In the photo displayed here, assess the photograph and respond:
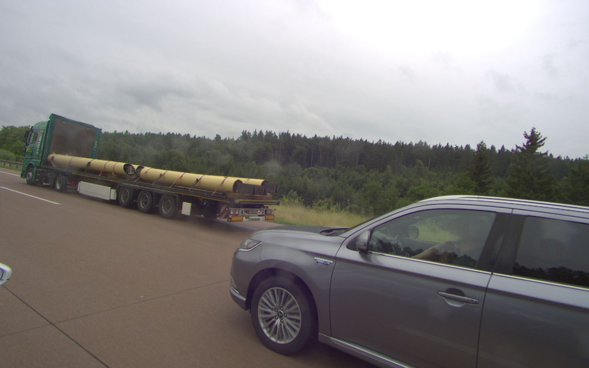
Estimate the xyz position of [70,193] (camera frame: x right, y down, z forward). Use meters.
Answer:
(-10.67, 0.07, 14.30)

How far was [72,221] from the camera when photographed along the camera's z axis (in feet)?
26.6

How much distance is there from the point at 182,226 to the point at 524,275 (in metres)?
8.87

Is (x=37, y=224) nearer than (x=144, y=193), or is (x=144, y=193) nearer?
(x=37, y=224)

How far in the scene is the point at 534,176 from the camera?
3366cm

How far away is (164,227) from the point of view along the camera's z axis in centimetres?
904

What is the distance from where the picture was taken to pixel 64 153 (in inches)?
625

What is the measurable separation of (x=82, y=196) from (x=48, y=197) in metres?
1.66

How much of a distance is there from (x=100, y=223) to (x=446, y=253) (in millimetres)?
8708

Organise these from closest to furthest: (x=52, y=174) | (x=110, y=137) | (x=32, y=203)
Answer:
(x=32, y=203)
(x=52, y=174)
(x=110, y=137)

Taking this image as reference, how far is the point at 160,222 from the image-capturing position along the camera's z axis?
9.81m

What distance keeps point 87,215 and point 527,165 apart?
42351 millimetres

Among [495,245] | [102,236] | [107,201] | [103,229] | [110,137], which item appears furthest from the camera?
[110,137]

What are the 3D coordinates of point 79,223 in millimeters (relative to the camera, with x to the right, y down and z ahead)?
(-5630, 783, 7878)

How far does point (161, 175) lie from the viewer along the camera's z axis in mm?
11584

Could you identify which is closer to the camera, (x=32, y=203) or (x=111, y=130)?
(x=32, y=203)

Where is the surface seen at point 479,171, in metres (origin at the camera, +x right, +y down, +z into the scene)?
(25.00, -2.65, 41.10)

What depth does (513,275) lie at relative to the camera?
10.1ft

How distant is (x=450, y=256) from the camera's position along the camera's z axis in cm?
266

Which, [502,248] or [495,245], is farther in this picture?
[495,245]

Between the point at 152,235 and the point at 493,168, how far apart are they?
4503 centimetres

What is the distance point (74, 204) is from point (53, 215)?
303 centimetres

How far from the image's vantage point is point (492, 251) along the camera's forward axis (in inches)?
81.9
